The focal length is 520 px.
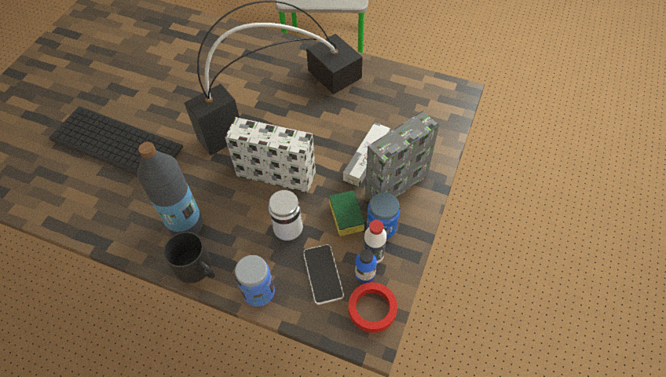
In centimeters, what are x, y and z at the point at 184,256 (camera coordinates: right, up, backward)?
(-35.6, -16.3, -126.0)

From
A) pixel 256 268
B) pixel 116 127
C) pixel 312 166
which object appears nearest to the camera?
pixel 256 268

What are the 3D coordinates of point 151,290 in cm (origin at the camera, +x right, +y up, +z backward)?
(-75.8, -42.4, -218.5)

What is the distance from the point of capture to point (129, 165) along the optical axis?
1396mm

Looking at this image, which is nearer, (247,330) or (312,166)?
(312,166)

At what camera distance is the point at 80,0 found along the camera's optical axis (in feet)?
5.93

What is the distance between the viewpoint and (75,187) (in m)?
1.38

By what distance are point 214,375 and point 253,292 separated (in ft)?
3.41

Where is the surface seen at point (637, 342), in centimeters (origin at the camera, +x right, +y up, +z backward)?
(117.7, -59.4, -202.7)

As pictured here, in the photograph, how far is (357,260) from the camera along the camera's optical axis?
116.7cm

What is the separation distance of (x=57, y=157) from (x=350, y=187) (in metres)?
0.81

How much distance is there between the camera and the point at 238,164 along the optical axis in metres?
1.34

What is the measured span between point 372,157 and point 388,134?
63mm

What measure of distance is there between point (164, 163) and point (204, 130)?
0.28 metres

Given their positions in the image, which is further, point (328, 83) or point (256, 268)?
point (328, 83)

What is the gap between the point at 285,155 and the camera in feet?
4.08

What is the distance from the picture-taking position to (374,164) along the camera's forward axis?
3.939ft

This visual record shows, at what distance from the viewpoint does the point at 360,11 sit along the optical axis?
245.3cm

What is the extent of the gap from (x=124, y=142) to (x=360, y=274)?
756 mm

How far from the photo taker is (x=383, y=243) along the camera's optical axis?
3.839 ft

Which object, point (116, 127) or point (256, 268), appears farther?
point (116, 127)

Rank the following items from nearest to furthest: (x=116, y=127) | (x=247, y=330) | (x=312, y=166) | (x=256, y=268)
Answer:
(x=256, y=268) < (x=312, y=166) < (x=116, y=127) < (x=247, y=330)

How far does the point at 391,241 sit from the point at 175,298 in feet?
4.05
